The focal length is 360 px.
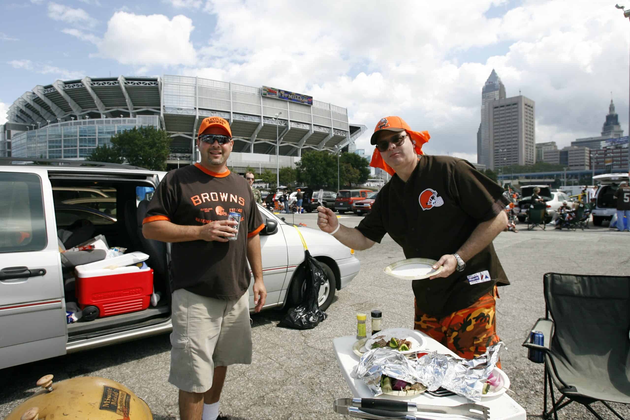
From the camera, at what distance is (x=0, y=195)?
9.14 ft

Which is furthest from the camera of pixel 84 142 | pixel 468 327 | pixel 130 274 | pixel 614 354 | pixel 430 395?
pixel 84 142

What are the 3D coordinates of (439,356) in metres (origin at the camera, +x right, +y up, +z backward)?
(0.54, -0.64, -1.56)

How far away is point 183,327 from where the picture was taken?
6.73ft

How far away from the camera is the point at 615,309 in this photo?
2.71 metres

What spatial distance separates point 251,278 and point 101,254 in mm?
1480

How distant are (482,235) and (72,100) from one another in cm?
9850

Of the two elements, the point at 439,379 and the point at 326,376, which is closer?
the point at 439,379

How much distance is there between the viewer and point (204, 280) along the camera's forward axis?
6.78 feet

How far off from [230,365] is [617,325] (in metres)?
3.12

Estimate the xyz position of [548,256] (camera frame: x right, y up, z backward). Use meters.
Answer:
(5.61, -1.12, -8.61)

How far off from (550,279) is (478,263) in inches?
52.4

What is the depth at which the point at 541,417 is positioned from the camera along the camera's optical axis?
2.48m

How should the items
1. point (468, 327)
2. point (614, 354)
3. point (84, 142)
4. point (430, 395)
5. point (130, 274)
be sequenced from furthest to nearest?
point (84, 142) > point (130, 274) > point (614, 354) > point (468, 327) > point (430, 395)

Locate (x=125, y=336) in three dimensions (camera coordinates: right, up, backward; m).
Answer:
(-1.63, -1.09, -3.08)

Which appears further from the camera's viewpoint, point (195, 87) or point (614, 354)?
point (195, 87)

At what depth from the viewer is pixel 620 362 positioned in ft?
8.25

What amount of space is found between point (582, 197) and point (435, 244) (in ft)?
78.6

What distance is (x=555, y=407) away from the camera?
2.20 metres

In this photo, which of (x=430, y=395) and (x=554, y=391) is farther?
(x=554, y=391)

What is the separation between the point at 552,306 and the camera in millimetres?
2779

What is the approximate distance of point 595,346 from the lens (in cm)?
262

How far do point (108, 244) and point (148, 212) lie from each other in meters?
3.28
